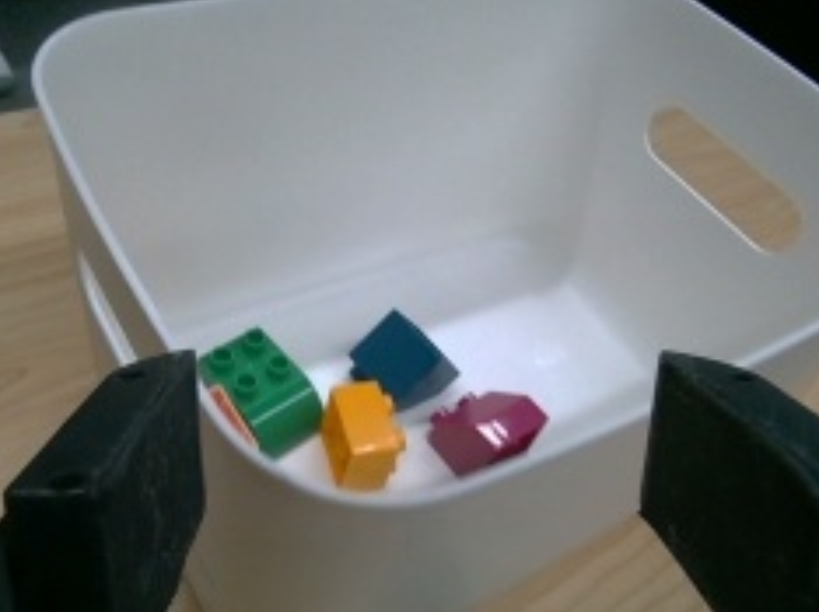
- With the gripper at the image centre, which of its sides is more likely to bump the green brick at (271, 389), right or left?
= left
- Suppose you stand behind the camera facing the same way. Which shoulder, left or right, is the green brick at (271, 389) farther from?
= right
